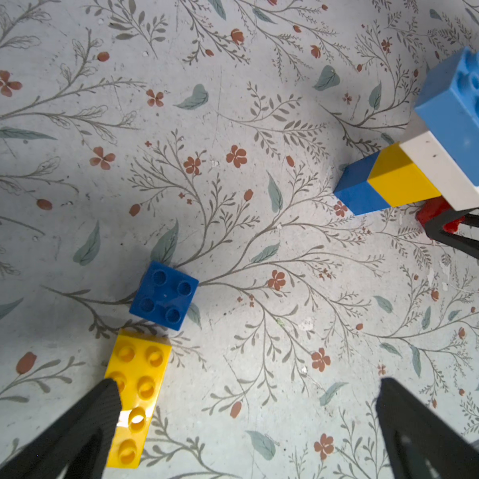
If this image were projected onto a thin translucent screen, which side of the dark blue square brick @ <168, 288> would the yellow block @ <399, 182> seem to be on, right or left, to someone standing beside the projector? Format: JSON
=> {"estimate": "right"}
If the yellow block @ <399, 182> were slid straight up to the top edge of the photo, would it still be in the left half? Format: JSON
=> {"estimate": "no"}
